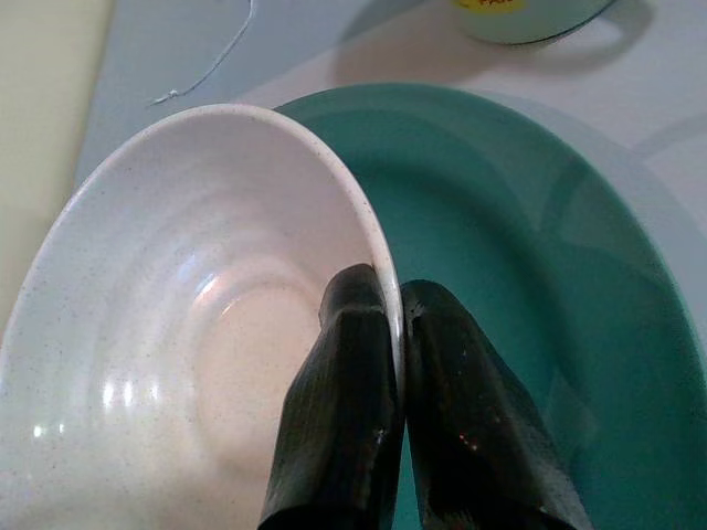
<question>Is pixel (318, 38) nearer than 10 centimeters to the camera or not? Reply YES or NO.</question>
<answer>NO</answer>
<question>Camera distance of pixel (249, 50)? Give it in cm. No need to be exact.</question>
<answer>27 centimeters</answer>
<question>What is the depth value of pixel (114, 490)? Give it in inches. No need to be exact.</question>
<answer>6 inches</answer>
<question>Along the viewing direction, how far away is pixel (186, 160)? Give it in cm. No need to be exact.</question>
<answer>14 centimeters</answer>
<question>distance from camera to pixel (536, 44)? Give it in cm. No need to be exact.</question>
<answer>16 centimeters</answer>
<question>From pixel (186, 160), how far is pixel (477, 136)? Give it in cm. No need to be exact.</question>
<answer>9 centimeters</answer>
